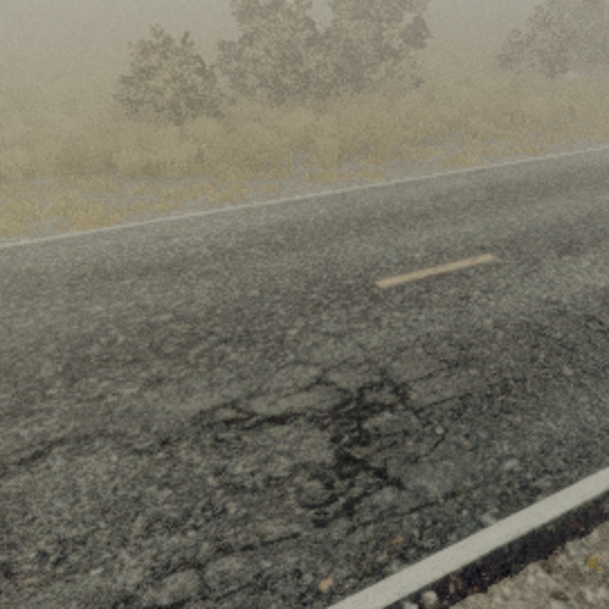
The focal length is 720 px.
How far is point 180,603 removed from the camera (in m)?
4.50

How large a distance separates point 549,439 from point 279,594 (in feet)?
8.53

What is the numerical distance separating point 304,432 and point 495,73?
2004 centimetres

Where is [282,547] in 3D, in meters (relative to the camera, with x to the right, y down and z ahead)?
(-0.12, 1.62, 4.86)

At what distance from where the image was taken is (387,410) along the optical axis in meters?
6.14

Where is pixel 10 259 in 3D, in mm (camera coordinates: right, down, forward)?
(-3523, -548, 9329)

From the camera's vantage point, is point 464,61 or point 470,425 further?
point 464,61

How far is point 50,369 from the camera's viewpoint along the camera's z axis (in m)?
6.81

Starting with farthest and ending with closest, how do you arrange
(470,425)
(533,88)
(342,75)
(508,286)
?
1. (533,88)
2. (342,75)
3. (508,286)
4. (470,425)

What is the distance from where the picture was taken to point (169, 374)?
6692 millimetres

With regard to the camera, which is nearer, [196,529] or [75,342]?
[196,529]

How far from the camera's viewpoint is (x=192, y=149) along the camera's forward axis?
13678mm

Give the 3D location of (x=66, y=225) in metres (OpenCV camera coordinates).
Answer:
(-3.36, -1.14, 10.94)

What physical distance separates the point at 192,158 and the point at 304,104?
553cm

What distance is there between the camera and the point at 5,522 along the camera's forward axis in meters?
5.13

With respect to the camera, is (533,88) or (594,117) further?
(533,88)

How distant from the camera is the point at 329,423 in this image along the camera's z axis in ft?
19.7

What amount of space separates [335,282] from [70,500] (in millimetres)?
4028

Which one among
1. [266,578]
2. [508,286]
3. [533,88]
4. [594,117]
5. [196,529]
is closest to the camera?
[266,578]

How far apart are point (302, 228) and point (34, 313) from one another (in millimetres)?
3736

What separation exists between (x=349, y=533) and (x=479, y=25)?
1326 inches

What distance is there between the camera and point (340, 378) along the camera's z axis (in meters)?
6.56

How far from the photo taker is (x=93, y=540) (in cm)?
496
